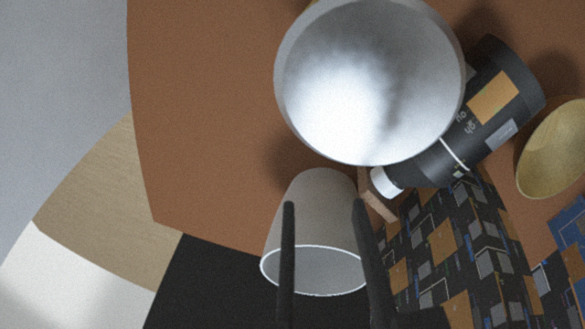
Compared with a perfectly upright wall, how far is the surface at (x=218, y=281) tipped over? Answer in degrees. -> 0
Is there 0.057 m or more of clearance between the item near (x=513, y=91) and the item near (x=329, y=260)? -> No
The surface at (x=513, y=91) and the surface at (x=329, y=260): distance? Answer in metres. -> 0.224
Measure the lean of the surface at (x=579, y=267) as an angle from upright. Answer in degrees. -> 0
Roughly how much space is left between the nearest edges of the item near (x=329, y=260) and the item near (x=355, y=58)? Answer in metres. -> 0.083
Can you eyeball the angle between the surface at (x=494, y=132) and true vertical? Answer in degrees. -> 89
